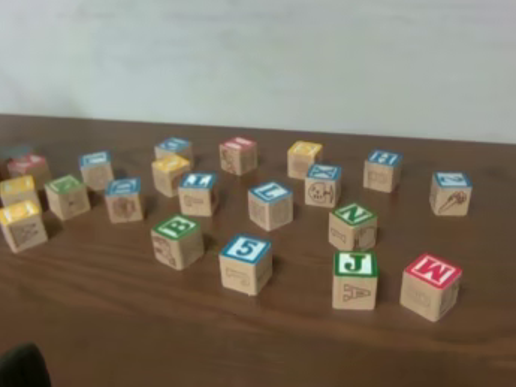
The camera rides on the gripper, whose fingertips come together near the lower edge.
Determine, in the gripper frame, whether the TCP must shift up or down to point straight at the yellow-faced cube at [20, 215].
down
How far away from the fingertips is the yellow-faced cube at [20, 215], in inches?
15.3
